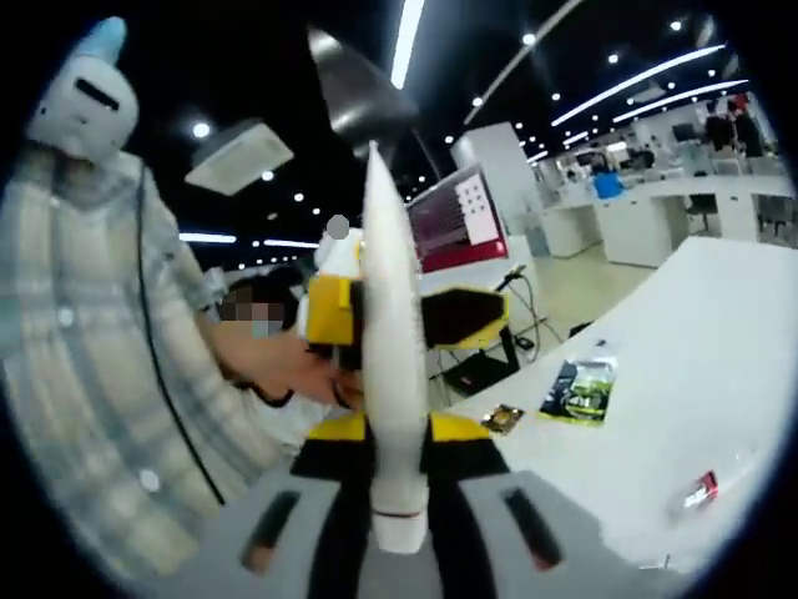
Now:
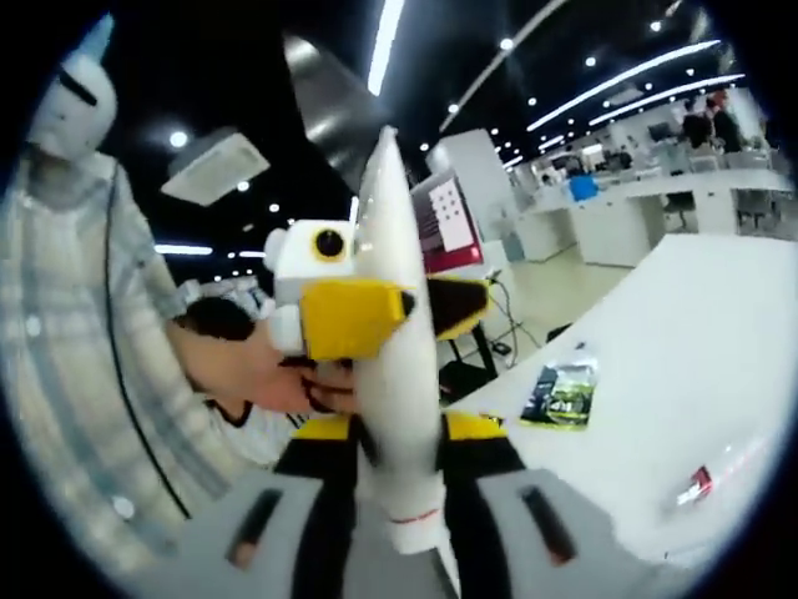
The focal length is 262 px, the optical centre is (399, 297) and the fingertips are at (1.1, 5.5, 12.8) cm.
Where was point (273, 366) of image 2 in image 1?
[301, 353]
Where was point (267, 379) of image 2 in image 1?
[297, 365]
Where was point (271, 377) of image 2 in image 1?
[301, 363]
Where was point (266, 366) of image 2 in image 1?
[295, 352]
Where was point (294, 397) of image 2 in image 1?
[322, 386]
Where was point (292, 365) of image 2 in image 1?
[318, 353]
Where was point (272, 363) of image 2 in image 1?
[300, 350]
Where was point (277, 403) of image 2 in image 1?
[309, 390]
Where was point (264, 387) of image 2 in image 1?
[296, 372]
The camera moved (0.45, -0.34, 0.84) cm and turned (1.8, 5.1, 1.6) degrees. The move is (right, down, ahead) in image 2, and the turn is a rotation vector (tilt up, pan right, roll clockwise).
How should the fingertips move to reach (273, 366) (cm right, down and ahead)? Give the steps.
Match in image 1: (301, 353)
Lens distortion: too large to triangulate
Depth ≈ 18.3 cm
Right of the camera ≈ -9.8 cm
Down from the camera ≈ 5.4 cm
Offset = (right, down, depth) − fingertips = (-9.8, 5.4, 18.3) − (1.1, 5.5, 12.8) = (-10.9, -0.1, 5.5) cm
Between the fingers? no
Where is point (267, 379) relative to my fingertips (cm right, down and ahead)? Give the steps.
Match in image 1: (297, 365)
Lens distortion: too large to triangulate
Depth ≈ 18.9 cm
Right of the camera ≈ -10.9 cm
Down from the camera ≈ 6.8 cm
Offset = (right, down, depth) − fingertips = (-10.9, 6.8, 18.9) − (1.1, 5.5, 12.8) = (-12.0, 1.3, 6.1) cm
Between the fingers? no
